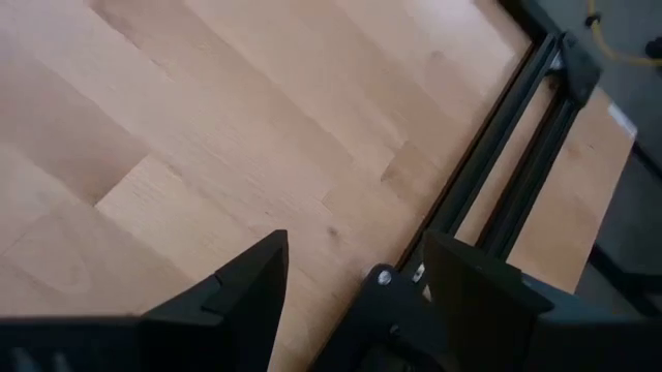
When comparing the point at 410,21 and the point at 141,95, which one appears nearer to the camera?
the point at 141,95

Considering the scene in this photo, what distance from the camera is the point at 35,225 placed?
0.192 m

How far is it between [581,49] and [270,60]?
1.100 ft

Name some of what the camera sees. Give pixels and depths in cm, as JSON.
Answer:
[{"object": "black frame rail", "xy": [479, 169], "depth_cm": 29.6}]

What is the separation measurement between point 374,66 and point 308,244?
0.162 m

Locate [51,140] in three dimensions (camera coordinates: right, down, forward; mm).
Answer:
(-168, -28, 200)

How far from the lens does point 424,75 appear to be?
0.307 meters

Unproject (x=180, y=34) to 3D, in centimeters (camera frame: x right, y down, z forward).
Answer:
(-10.5, -10.7, 23.5)

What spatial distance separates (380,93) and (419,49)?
0.217ft

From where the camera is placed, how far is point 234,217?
0.757 feet

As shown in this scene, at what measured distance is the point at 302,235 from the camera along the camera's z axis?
24.6cm

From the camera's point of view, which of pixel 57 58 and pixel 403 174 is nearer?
pixel 57 58

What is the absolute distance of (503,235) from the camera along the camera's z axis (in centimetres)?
29.1

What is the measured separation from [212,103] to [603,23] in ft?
8.496

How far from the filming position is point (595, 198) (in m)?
0.367

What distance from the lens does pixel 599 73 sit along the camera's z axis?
360 mm

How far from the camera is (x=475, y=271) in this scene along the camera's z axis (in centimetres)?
7.6

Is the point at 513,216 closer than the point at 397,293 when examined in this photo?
No
